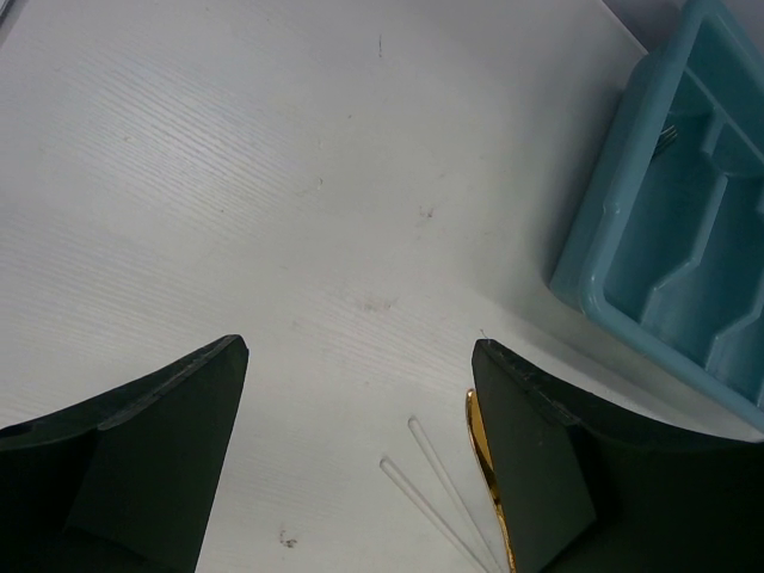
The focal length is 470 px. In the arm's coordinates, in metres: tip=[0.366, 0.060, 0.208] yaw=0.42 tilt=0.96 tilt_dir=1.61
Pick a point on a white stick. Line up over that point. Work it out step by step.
White stick: at (390, 470)
Going straight down, the gripper lands at: (239, 313)
Error right in the image ~ 0.120 m
Error up in the image ~ -0.131 m
Image right, in the arm's axes = (cos(yaw), sin(yaw)) = (cos(0.42), sin(0.42)) = (0.913, 0.408)
Image up, in the arm's axes = (-sin(yaw), cos(yaw)) = (-0.408, 0.913)
Move = error right * image right + error up * image up = 0.120 * (0.913, 0.408) + (-0.131) * (-0.408, 0.913) = (0.163, -0.071) m
New position = tip + move = (0.366, 0.060) + (0.163, -0.071) = (0.529, -0.011) m
Distance to move = sqrt(0.163**2 + (-0.071)**2) = 0.178 m
Lined up before moving (within 0.02 m)? 0.178 >= 0.02, so no
